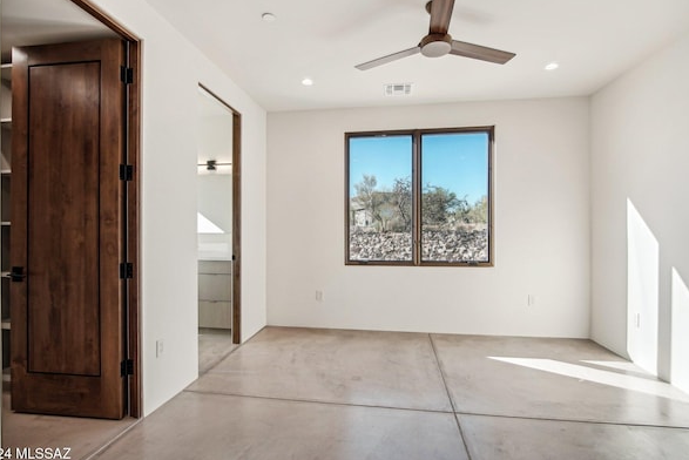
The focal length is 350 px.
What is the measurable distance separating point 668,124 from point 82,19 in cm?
433

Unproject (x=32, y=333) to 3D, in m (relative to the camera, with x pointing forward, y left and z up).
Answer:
(2.33, 2.08, -0.69)

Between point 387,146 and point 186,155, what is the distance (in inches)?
97.6

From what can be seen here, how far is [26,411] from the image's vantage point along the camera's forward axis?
7.74 feet

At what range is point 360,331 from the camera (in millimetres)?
4321

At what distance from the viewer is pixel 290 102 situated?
13.7 ft

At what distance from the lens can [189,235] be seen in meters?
2.81

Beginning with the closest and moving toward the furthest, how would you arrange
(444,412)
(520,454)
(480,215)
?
(520,454) → (444,412) → (480,215)

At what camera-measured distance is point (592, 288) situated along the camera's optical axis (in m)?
4.00

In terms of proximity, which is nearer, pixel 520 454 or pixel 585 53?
pixel 520 454

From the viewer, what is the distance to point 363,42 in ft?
9.17

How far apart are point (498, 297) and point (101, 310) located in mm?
3889

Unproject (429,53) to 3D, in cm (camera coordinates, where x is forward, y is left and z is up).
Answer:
(239, -58, 122)

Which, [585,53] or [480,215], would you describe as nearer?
[585,53]

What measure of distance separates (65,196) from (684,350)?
4.64 meters

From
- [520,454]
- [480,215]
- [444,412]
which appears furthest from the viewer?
[480,215]

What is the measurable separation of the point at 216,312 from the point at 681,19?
5.02 m

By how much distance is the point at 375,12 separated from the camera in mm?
2394

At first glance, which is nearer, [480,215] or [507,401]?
[507,401]

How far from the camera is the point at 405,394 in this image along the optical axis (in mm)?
2684

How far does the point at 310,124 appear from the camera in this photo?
14.6 ft

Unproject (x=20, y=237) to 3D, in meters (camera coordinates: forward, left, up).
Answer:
(2.31, 2.15, -0.05)

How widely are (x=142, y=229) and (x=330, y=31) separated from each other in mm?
1966
